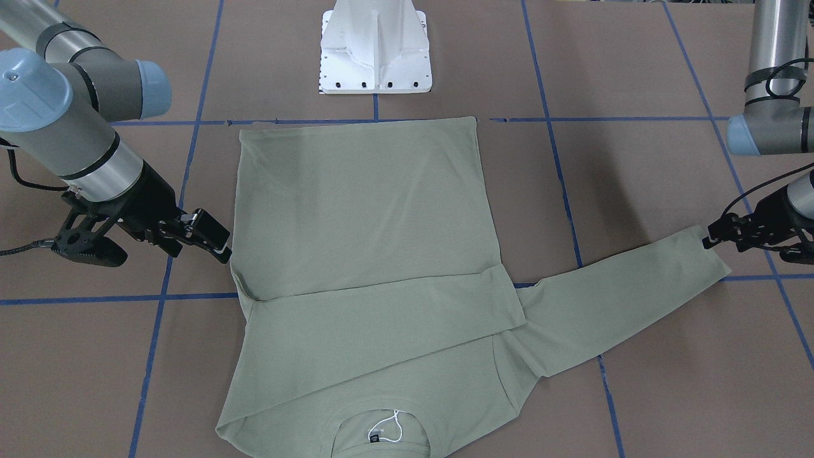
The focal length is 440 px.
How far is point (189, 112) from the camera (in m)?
0.987
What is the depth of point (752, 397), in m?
0.782
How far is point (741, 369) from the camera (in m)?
0.804
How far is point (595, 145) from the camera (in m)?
1.005
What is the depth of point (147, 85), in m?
0.574
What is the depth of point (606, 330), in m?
0.815
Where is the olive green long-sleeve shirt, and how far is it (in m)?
(364, 271), 0.842 m
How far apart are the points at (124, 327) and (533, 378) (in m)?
0.732
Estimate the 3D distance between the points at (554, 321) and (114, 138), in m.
0.733
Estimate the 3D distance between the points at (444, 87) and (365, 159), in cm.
27.8
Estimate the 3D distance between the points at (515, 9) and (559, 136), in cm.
42.1
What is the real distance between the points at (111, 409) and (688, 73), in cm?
144.3
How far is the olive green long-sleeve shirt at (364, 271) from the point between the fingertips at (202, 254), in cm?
29.6
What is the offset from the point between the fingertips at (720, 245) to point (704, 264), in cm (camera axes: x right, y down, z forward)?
-1.6, 3.8, 2.2
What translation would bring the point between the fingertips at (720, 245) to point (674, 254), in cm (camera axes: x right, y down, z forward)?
-7.5, 1.8, 2.8
